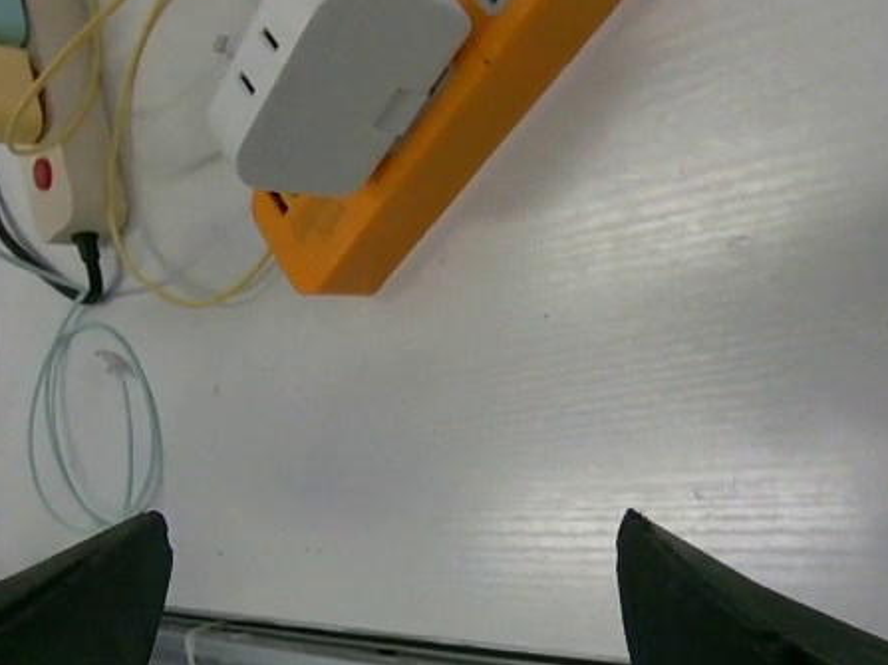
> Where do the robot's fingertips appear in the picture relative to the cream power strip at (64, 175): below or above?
The robot's fingertips appear below the cream power strip at (64, 175) in the picture.
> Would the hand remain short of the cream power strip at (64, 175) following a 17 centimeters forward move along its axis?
yes
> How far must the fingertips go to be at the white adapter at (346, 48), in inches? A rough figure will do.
Around 5 inches, I'd say.
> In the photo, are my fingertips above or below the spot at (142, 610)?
In the photo, the fingertips are above the spot at (142, 610).
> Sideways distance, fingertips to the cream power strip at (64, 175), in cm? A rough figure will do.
17 centimeters left, approximately.
